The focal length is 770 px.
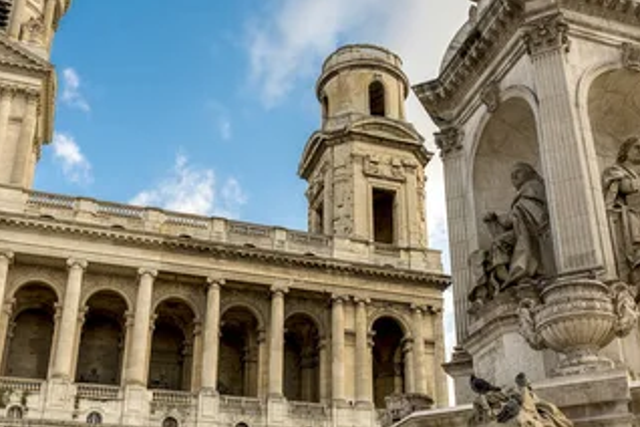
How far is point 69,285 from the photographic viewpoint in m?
27.3

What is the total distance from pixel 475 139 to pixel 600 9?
1.95 meters

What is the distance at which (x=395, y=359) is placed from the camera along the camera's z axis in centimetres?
3209

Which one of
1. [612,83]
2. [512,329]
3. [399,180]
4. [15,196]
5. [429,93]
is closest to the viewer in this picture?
[512,329]

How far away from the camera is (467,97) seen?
30.9 feet

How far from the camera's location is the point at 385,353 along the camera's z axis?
3264cm

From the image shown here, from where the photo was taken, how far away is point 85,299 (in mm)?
27871

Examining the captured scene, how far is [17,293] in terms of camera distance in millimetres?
28370

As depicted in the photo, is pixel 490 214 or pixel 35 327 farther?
pixel 35 327

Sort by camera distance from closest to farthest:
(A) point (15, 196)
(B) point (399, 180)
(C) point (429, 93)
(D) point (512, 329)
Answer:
(D) point (512, 329) < (C) point (429, 93) < (A) point (15, 196) < (B) point (399, 180)

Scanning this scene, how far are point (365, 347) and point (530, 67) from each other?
22.4 m

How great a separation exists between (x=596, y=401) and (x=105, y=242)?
82.2 feet

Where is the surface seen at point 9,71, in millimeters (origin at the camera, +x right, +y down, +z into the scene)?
(-12139, -5515, 30656)

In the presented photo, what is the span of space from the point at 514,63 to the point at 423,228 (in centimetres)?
2569

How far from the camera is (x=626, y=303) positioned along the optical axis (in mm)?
6141

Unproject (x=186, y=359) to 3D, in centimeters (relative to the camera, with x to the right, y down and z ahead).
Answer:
(-520, 570, 2979)

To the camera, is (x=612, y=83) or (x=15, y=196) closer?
(x=612, y=83)

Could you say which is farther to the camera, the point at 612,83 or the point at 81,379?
the point at 81,379

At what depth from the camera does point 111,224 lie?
2863 centimetres

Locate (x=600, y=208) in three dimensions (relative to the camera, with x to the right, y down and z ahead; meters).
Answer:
(2.66, -0.04, 7.18)

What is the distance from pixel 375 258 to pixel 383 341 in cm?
377

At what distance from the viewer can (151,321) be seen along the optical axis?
2840 cm

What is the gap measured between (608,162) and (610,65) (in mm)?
1014
